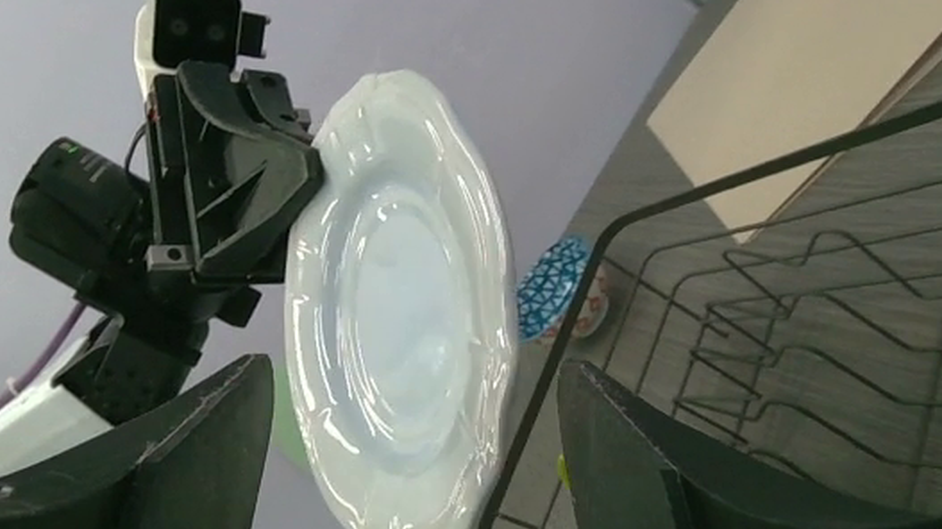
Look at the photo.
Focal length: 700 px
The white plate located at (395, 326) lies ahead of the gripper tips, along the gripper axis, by 4.7 centimetres.
